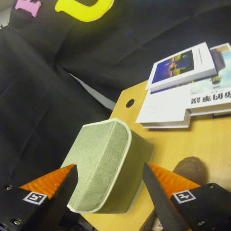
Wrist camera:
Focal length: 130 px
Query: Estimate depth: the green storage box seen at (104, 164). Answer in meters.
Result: 0.260 meters
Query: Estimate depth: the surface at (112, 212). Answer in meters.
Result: 0.248 meters
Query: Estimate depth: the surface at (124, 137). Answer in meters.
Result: 0.303 meters
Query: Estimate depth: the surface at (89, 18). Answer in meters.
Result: 0.493 meters
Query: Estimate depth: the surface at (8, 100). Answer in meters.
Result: 0.771 meters
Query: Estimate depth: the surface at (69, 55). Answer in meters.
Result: 0.801 meters
